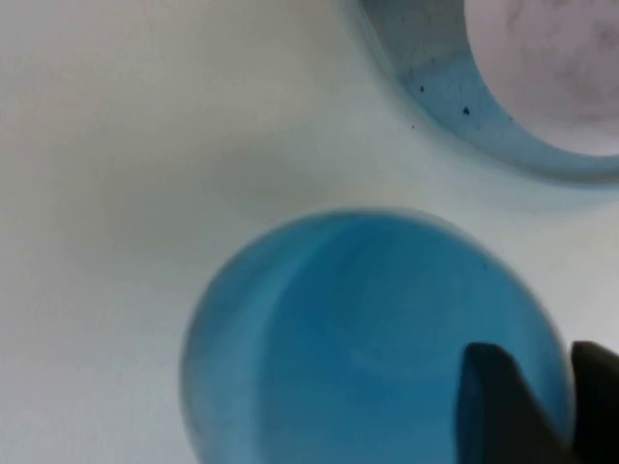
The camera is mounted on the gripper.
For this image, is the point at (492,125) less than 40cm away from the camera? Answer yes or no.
yes

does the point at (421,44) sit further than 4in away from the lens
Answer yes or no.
yes

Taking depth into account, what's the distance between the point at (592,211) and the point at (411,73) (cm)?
Straight line: 9cm.

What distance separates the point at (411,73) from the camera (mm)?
234mm.

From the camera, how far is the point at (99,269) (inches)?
Looks like 9in.

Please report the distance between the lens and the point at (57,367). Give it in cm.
That's 22cm.

